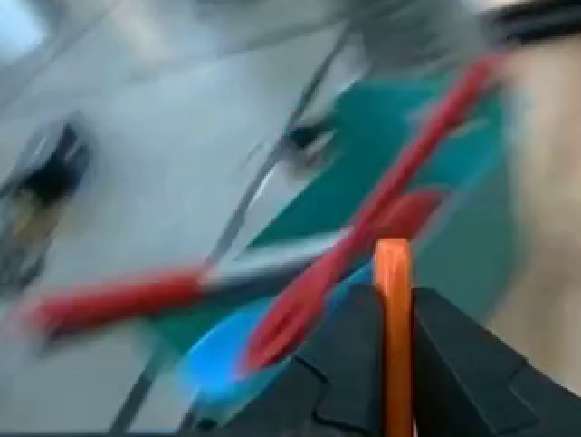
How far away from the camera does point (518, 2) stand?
2.185 feet

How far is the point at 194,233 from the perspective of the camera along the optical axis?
2.340 meters

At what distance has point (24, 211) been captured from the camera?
3.037m

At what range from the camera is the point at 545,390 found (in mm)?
65

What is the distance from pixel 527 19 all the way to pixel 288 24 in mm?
2749

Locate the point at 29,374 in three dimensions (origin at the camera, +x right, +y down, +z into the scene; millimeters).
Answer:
(-957, 575, 2250)

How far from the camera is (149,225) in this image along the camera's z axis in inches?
100.17

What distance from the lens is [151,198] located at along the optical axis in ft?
8.831

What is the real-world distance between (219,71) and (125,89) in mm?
822

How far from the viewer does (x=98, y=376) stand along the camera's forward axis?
2.058 meters

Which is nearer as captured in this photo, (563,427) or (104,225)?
(563,427)

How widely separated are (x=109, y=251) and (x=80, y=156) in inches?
37.64

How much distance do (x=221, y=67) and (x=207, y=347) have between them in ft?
10.478

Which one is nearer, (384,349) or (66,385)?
(384,349)

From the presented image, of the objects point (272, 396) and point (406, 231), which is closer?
point (272, 396)

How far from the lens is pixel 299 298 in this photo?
360 mm

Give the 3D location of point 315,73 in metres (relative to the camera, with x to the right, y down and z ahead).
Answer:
(0.127, -0.697, 2.808)
